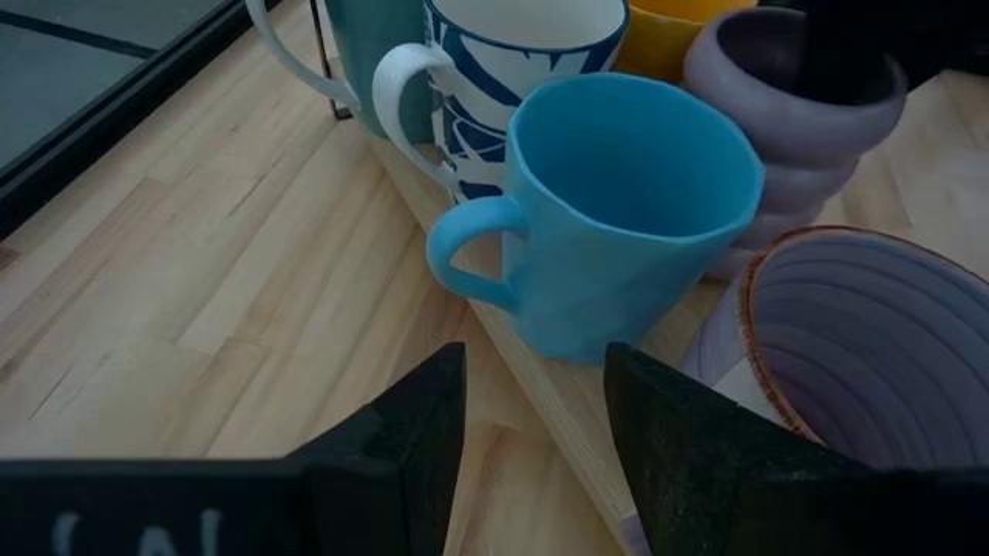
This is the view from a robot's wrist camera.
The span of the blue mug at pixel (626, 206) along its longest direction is 12 cm.
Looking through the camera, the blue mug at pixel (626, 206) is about 22 cm away.
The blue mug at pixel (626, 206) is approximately 8 cm in width.
